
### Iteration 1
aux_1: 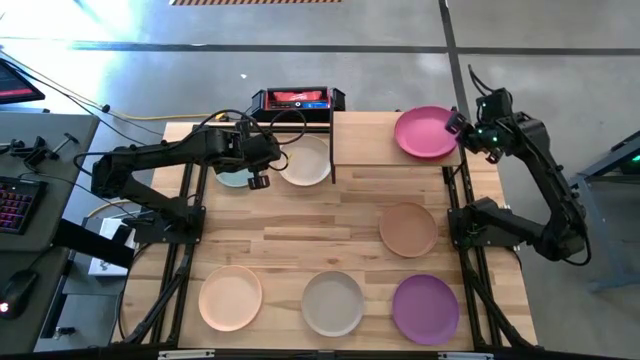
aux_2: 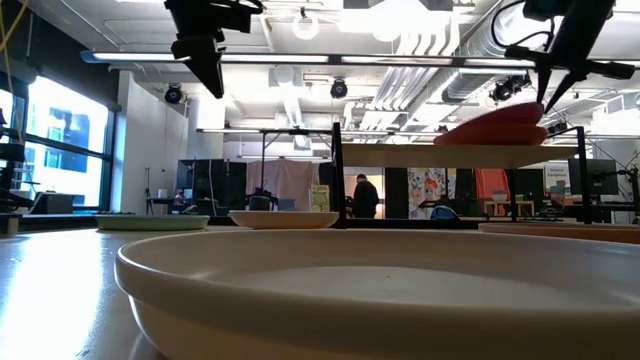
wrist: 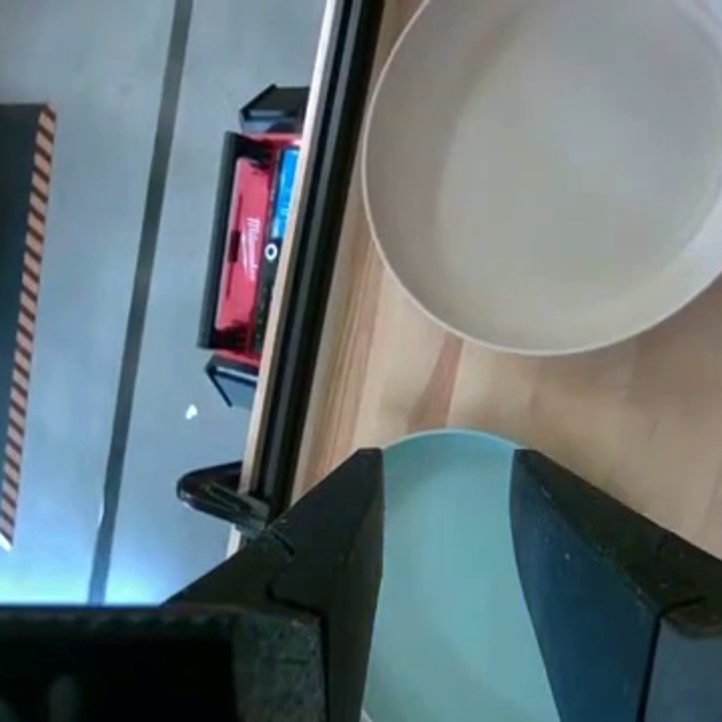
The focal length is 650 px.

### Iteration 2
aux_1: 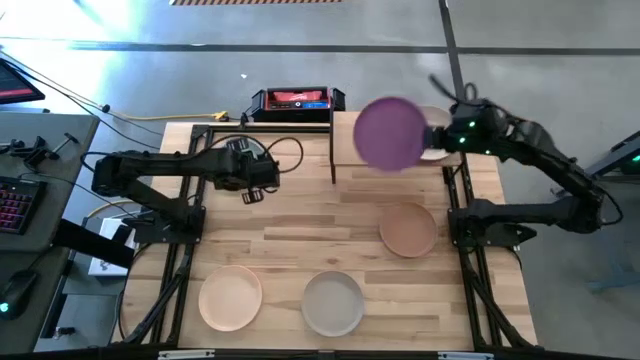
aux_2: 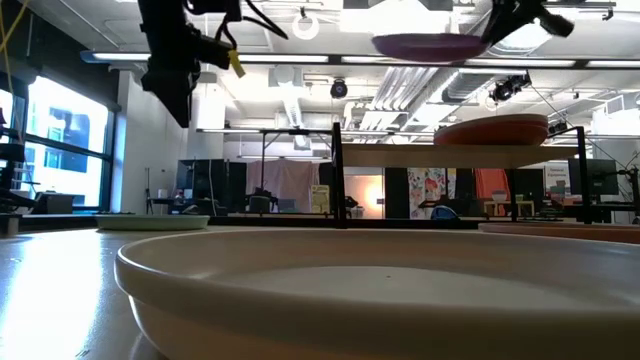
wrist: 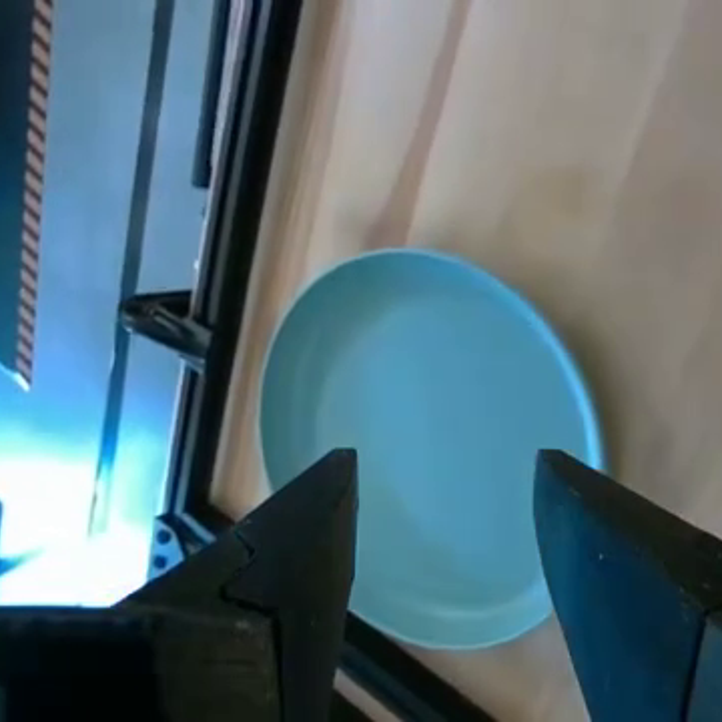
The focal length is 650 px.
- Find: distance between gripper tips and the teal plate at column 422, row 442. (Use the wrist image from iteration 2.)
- 21 cm
